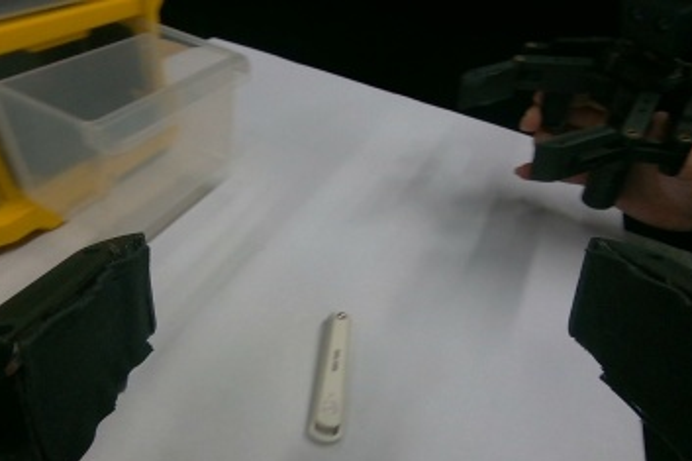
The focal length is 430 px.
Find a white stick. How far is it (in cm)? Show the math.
Pixel: (332, 379)
Edge pixels: (323, 444), (334, 313)
Span in the image = sqrt((334 - 323)**2 + (444 - 313)**2) = 131 px
Real span ~ 7.0 cm
Distance = focal length * real span / span in the image = 430 * 7.0 / 131 = 23.0 cm
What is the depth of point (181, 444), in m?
0.192
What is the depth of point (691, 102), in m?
0.218
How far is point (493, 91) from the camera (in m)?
0.284
